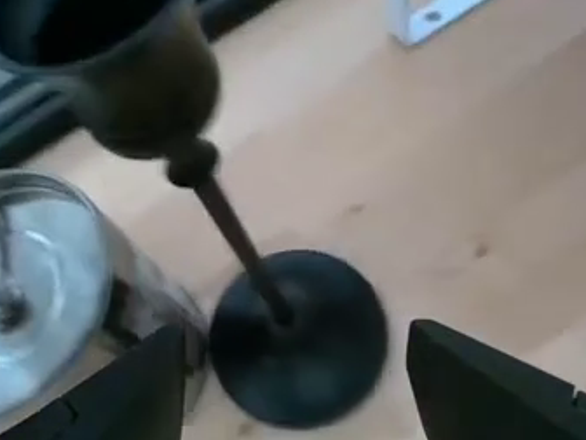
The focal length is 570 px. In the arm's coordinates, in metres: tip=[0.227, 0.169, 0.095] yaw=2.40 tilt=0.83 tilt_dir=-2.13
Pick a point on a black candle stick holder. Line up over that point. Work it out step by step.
Black candle stick holder: pixel (286, 343)
Going straight down, the gripper lands at: (327, 427)
Error right in the picture ≈ -0.013 m
Error up in the picture ≈ 0.030 m
Picture right, in the arm's axes = (cos(yaw), sin(yaw)) = (cos(2.40), sin(2.40)) = (-0.737, 0.675)
Picture up, in the arm's axes = (-sin(yaw), cos(yaw)) = (-0.675, -0.737)
Move = error right * picture right + error up * picture up = -0.013 * (-0.737, 0.675) + 0.030 * (-0.675, -0.737) = (-0.011, -0.031) m
New position = tip + move = (0.227, 0.169) + (-0.011, -0.031) = (0.216, 0.138) m
Length of the move = sqrt((-0.011)^2 + (-0.031)^2) = 0.033 m
Lined up before moving (within 0.02 m)? 0.033 >= 0.02, so no
